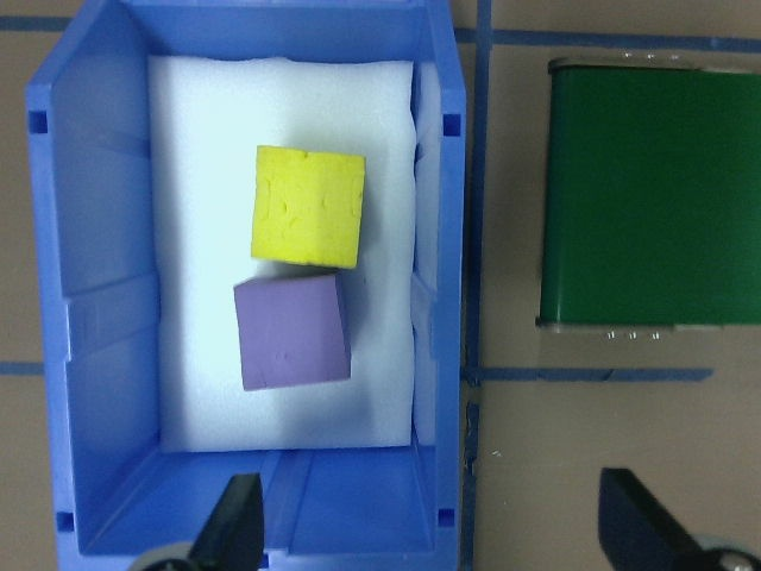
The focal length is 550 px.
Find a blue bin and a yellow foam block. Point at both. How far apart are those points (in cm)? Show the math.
Blue bin: at (371, 508), depth ≈ 31.9 cm
Yellow foam block: at (307, 208), depth ≈ 30.5 cm
Offset across the image ≈ 17.6 cm
Depth offset = 31.9 − 30.5 = 1.4 cm
Straight-line distance = √(offset across the image² + depth offset²) = √(17.6² + 1.4²) = 17.7 cm
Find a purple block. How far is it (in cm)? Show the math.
Pixel: (291, 324)
Opposite edges: (287, 279), (298, 384)
Size in pixels = √((298 − 287)² + (384 − 279)²) = 106 px
Actual size ≈ 6.1 cm
Depth = focal length × actual size ÷ size in pixels = 550 × 6.1 ÷ 106 = 31.7 cm
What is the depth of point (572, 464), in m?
0.42
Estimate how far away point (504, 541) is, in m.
0.43
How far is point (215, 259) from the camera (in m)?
0.37
